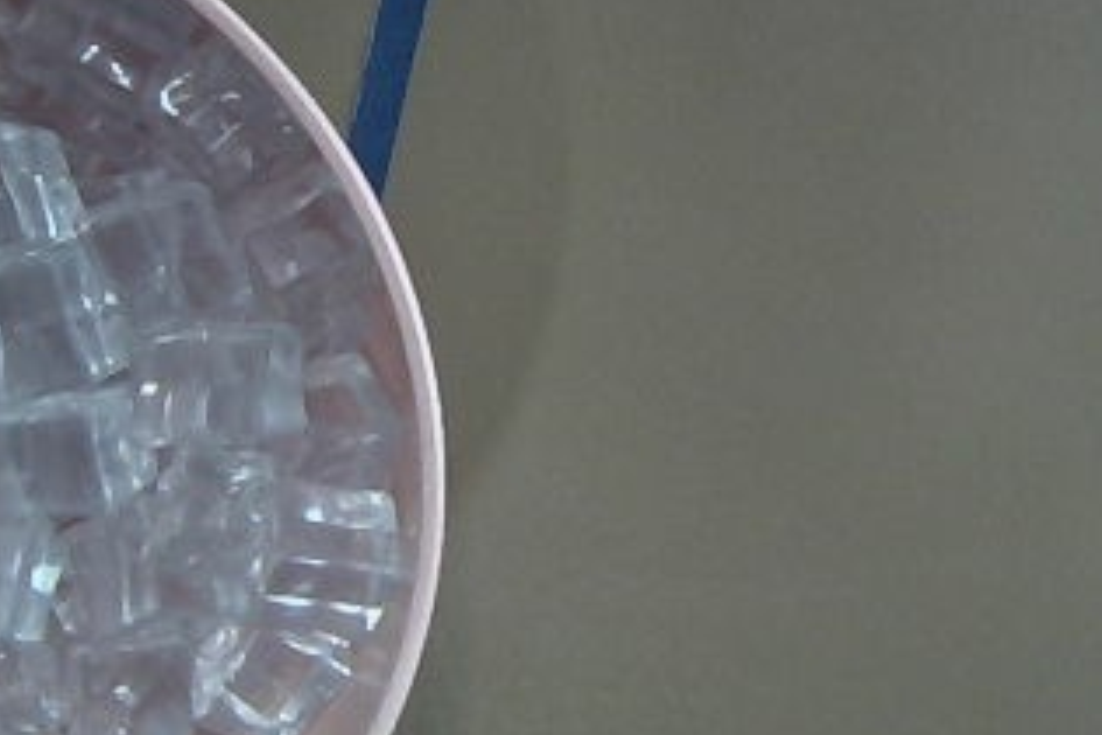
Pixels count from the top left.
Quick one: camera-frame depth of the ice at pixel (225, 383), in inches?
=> 11.5 in
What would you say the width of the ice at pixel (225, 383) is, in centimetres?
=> 3.0 cm
